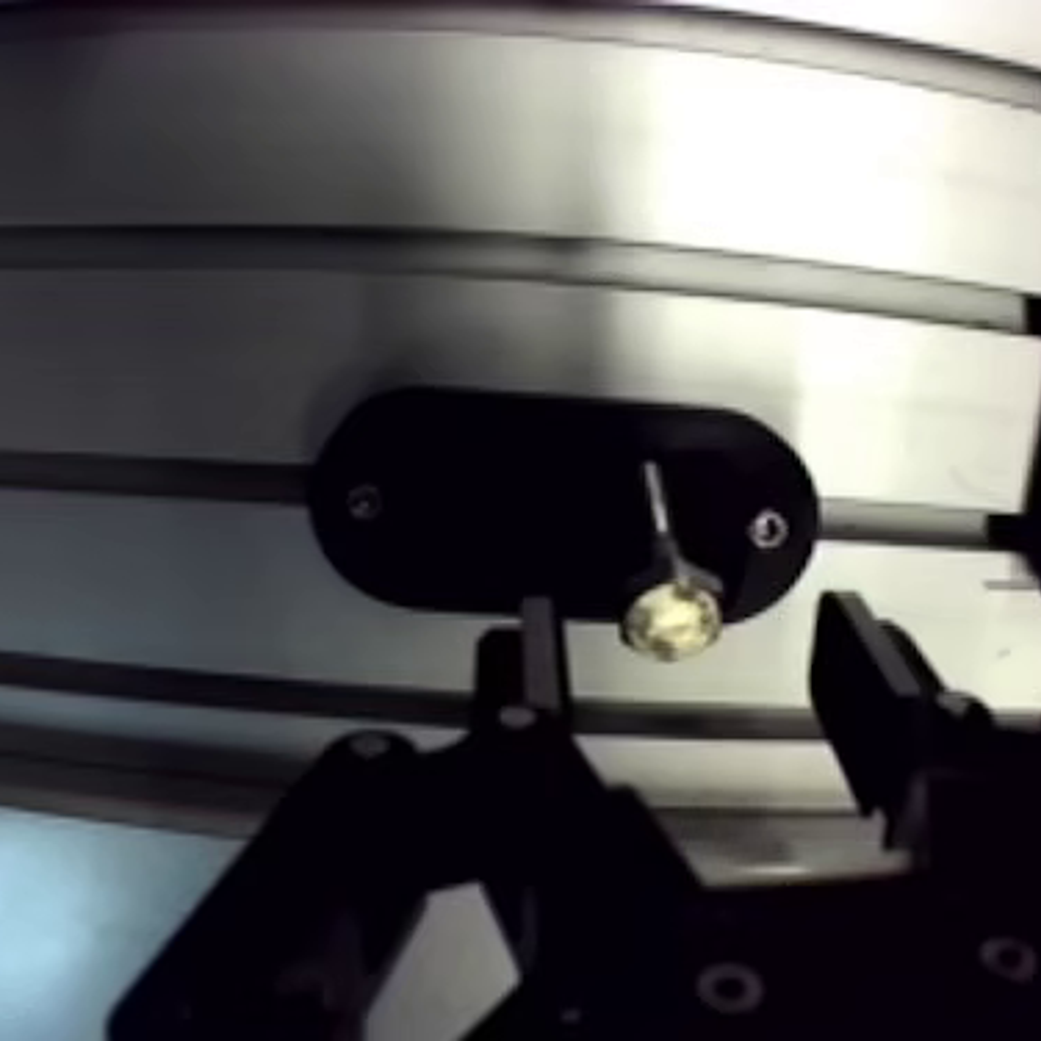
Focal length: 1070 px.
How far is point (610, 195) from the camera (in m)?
0.20
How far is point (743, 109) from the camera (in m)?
0.20
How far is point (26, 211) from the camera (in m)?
0.20
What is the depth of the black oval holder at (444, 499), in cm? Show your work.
True size ≈ 10.6 cm
Opposite edges: (305, 491), (821, 522)
Apparent size = √((821 - 305)² + (522 - 491)²) = 517 px
Depth = focal length · true size / apparent size = 1070 · 10.6 / 517 = 21.9 cm
